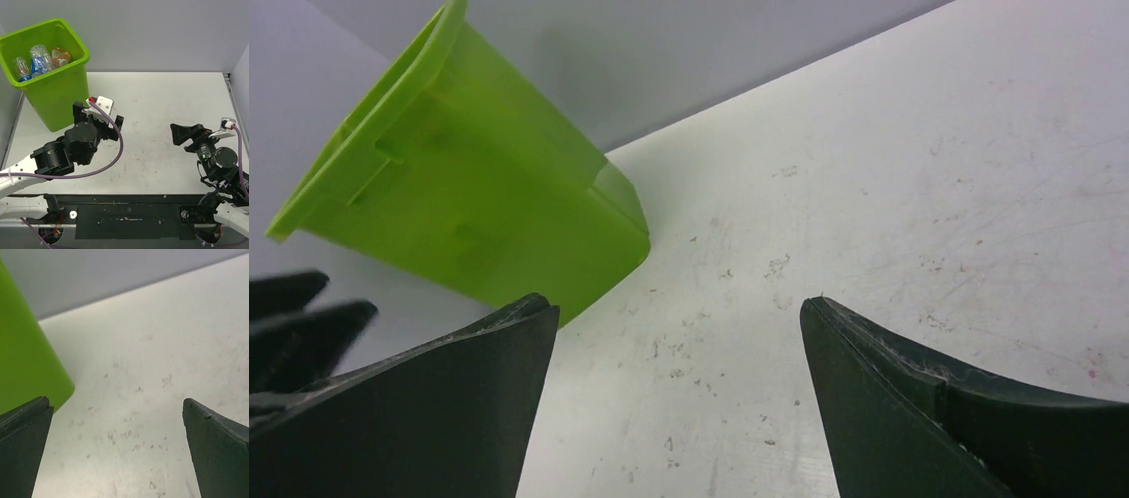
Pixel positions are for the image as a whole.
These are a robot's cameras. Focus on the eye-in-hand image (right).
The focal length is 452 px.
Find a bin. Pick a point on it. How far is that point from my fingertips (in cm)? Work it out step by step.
Where the fingertips would meet: pixel (676, 304), depth ≈ 14.9 cm
Bin: pixel (477, 198), depth ≈ 52.7 cm
Ahead = object depth - fingertip depth = 52.7 - 14.9 = 37.8 cm
Right of the fingertips ≈ -24.2 cm
Down from the fingertips ≈ -7.8 cm
Straight-line distance = √(ahead² + right² + down²) = √(37.8² + (-24.2)² + (-7.8)²) = 45.6 cm
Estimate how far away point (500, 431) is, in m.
0.107
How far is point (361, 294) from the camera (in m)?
0.721
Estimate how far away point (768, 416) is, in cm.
43.7
